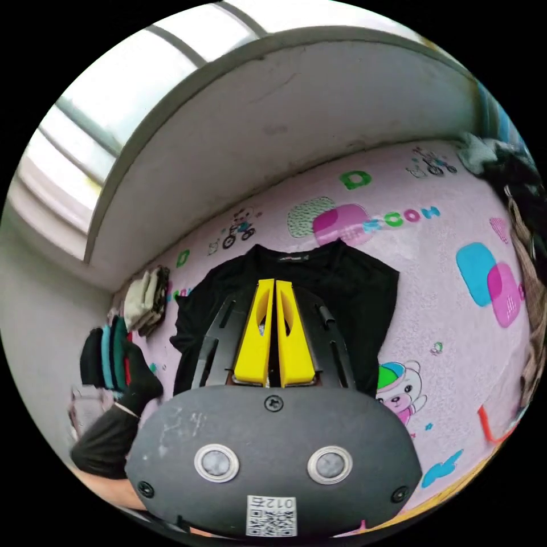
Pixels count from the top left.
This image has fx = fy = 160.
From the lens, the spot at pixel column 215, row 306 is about 45.5 cm away.
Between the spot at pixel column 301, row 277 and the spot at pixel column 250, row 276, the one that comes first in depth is the spot at pixel column 301, row 277.
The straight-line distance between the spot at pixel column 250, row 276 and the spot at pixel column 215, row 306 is 14.6 cm.
